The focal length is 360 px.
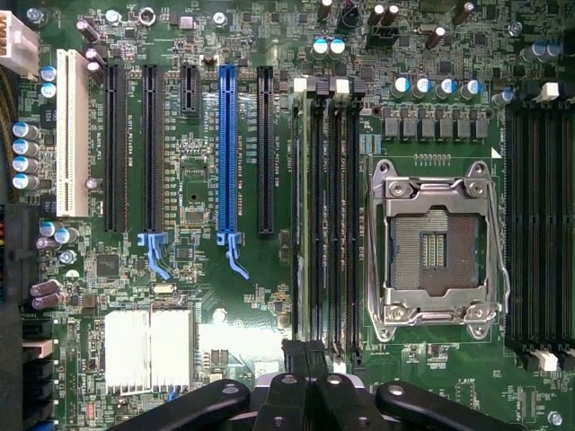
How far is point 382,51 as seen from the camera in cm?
20.3

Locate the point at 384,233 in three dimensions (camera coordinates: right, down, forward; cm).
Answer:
(5.5, 0.8, 20.0)

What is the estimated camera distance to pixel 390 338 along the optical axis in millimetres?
202

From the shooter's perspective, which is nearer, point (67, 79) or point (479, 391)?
point (67, 79)

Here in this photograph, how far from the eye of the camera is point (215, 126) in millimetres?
199

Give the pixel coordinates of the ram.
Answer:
[305, 206]

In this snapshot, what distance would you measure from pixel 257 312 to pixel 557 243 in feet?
0.59

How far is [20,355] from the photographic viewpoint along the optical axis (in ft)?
0.55

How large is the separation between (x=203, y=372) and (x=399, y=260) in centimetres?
12.7

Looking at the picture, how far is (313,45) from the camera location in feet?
0.66

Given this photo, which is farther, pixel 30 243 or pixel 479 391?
pixel 479 391

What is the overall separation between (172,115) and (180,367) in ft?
0.46

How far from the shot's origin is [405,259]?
20.1cm

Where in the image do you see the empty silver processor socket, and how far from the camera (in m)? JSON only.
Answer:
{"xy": [437, 248], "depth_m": 0.202}

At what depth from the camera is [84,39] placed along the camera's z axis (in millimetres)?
195

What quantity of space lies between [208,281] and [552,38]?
24.7cm

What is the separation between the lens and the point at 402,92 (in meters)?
0.20

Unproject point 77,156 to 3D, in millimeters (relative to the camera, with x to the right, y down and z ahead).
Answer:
(-110, -33, 184)
